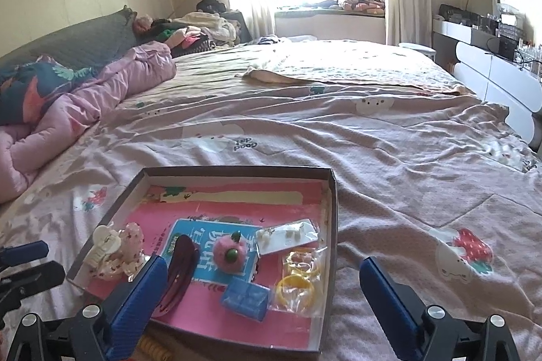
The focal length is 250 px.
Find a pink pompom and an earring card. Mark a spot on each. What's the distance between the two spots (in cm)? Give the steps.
Pink pompom: pixel (230, 252), depth ~ 24.3 cm
Earring card: pixel (288, 235), depth ~ 26.5 cm
Difference across the image ~ 6.1 cm
Depth difference = 26.5 - 24.3 = 2.2 cm
Total distance = sqrt(difference across the image**2 + depth difference**2) = sqrt(6.1**2 + 2.2**2) = 6.5 cm
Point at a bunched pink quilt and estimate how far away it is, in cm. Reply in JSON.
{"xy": [62, 119], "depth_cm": 62.2}
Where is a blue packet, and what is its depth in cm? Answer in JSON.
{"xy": [245, 298], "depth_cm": 20.9}
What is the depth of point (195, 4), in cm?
220.2
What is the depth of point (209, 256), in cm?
27.6
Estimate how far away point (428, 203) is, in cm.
27.6
